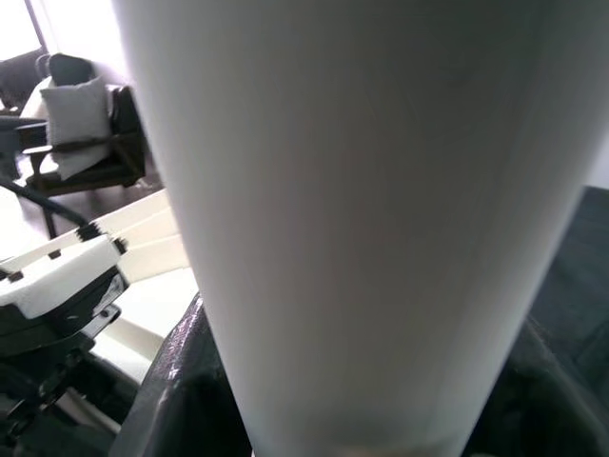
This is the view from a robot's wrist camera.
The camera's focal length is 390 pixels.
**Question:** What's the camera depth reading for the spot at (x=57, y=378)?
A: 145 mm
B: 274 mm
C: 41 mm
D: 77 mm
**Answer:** A: 145 mm

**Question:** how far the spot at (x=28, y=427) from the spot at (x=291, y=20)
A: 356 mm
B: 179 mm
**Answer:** B: 179 mm

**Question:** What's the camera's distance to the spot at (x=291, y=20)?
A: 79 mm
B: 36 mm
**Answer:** B: 36 mm

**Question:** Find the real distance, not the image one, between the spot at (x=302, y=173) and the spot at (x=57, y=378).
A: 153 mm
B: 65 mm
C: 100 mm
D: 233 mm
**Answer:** A: 153 mm

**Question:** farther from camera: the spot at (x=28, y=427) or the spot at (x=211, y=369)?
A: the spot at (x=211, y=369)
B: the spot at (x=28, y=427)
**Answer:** B: the spot at (x=28, y=427)

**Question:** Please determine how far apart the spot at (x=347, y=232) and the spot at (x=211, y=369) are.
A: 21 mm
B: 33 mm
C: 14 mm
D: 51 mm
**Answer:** B: 33 mm

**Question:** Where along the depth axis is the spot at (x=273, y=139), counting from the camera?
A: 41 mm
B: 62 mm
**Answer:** A: 41 mm

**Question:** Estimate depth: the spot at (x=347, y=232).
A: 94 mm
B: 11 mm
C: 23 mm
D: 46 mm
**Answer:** D: 46 mm

